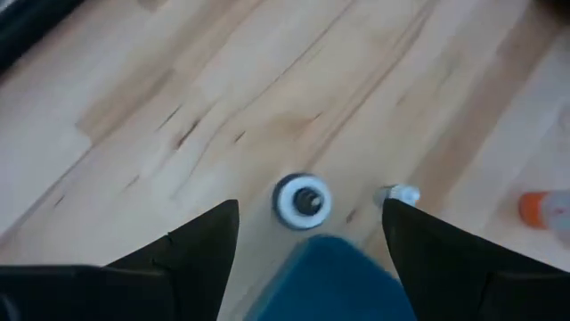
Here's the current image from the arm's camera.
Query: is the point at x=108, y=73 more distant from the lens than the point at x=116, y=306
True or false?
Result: true
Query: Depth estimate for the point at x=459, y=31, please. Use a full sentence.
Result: The point at x=459, y=31 sits 288 mm from the camera.
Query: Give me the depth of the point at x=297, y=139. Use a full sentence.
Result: Measured from the camera, the point at x=297, y=139 is 255 mm away.
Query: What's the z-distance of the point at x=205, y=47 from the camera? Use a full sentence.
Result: The estimated depth of the point at x=205, y=47 from the camera is 258 mm.
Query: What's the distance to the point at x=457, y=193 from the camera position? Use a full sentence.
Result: The estimated depth of the point at x=457, y=193 from the camera is 262 mm.
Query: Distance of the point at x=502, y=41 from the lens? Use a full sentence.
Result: The point at x=502, y=41 sits 291 mm from the camera.
